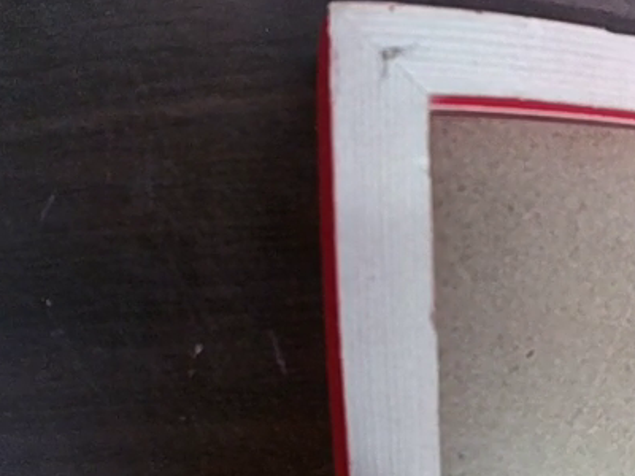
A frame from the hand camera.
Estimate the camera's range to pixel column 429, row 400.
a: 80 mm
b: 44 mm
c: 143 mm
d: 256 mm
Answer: a
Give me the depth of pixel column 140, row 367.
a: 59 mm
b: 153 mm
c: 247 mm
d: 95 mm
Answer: d
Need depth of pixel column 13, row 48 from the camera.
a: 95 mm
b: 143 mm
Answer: a
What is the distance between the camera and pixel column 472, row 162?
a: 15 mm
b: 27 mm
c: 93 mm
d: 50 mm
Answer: c
